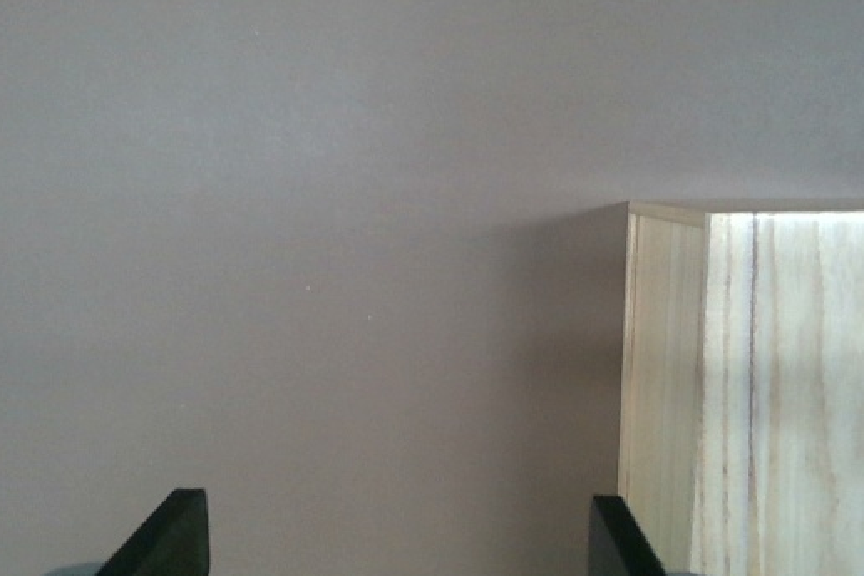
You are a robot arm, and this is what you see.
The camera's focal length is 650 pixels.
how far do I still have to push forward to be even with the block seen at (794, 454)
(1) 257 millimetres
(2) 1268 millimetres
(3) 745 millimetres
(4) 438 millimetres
(1) 257 millimetres
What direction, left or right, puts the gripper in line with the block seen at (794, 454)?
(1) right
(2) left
(1) right
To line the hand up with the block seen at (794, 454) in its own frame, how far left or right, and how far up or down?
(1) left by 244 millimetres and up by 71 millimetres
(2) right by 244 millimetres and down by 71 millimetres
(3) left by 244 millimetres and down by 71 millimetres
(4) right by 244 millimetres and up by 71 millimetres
(2) right by 244 millimetres and down by 71 millimetres
